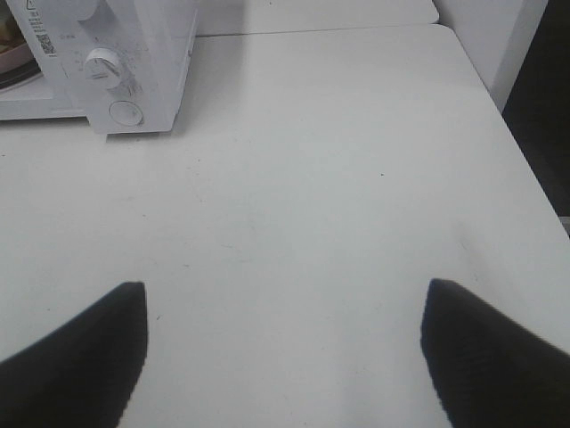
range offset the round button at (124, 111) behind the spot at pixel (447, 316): 15.7 inches
